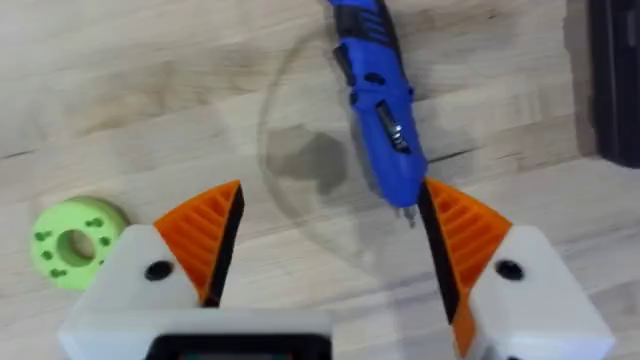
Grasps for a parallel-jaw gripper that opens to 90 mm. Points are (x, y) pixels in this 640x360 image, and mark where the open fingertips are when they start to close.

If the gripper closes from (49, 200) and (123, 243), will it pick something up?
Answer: Yes

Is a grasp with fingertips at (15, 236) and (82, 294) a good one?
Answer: No

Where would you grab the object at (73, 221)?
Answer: [[39, 209], [117, 260]]

